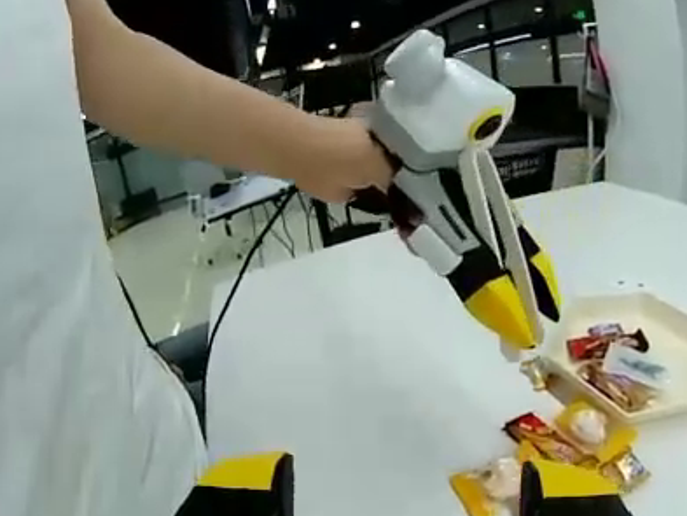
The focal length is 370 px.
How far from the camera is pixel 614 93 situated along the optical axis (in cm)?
180.3

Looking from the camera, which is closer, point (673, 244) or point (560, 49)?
point (673, 244)

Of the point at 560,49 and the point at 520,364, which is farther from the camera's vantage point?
the point at 560,49

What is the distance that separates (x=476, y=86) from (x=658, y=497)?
32.6cm

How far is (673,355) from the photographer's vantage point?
0.275m

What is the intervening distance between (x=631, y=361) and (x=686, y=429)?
9.8 centimetres

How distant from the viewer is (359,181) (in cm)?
24.9

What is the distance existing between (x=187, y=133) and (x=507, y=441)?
363mm

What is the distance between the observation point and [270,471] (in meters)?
0.086

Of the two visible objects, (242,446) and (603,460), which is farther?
(242,446)

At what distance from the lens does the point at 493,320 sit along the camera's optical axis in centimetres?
20.2

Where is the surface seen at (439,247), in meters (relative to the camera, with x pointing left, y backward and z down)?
(-0.056, -0.211, -0.006)

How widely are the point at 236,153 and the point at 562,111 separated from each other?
338.1 centimetres

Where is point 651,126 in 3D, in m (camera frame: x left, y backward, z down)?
(-1.867, -1.614, -0.902)

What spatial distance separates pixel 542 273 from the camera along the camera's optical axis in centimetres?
22.5

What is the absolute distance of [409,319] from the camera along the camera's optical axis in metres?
0.485

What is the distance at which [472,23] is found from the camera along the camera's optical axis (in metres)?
3.789

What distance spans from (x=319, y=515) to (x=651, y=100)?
2.617 m

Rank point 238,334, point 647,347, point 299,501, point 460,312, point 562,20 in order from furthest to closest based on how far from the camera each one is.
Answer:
1. point 562,20
2. point 238,334
3. point 460,312
4. point 647,347
5. point 299,501

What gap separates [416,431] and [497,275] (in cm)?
18.1

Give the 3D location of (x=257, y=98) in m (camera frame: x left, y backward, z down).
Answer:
(0.067, -0.254, -0.119)

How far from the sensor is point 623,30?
156.1 cm

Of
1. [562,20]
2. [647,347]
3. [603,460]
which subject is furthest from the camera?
[562,20]
